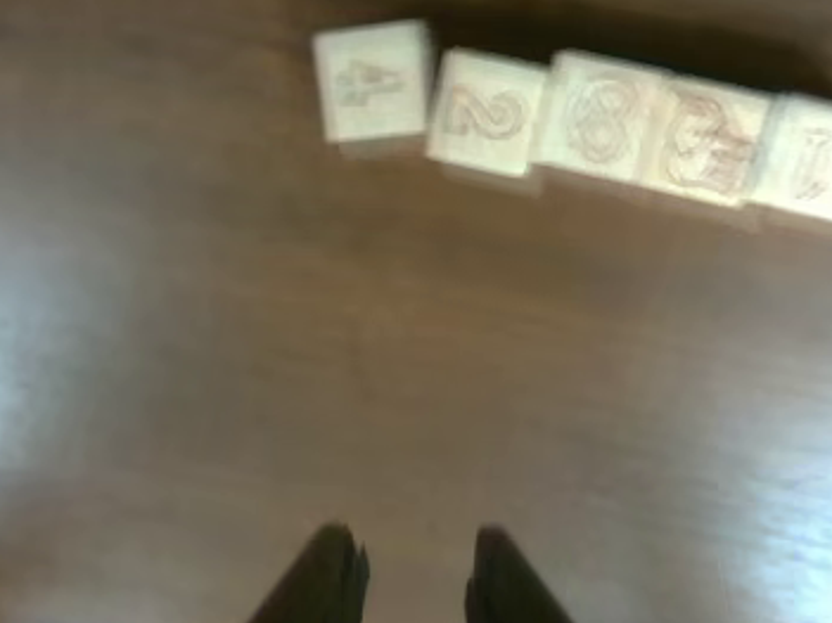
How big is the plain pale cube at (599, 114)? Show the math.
Actual size: about 3.2 cm
Opposite edges: (586, 177), (612, 59)
Size in the image = sqrt((612 - 586)^2 + (177 - 59)^2) = 121 px
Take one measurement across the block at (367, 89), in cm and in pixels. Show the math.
Actual size: about 3.0 cm
Opposite edges: (320, 94), (426, 84)
Size in the image = sqrt((426 - 320)^2 + (94 - 84)^2) = 106 px
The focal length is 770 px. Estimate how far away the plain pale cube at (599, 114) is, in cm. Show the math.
Depth = focal length * actual size / size in the image = 770 * 3.2 / 121 = 20.4 cm
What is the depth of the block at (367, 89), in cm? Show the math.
Depth = focal length * actual size / size in the image = 770 * 3.0 / 106 = 21.8 cm
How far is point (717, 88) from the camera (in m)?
0.202
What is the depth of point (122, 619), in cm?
32.5
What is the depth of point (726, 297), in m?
0.247
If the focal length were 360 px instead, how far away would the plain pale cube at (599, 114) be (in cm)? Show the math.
Depth = focal length * actual size / size in the image = 360 * 3.2 / 121 = 9.5 cm
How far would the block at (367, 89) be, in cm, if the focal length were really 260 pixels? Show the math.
Depth = focal length * actual size / size in the image = 260 * 3.0 / 106 = 7.4 cm
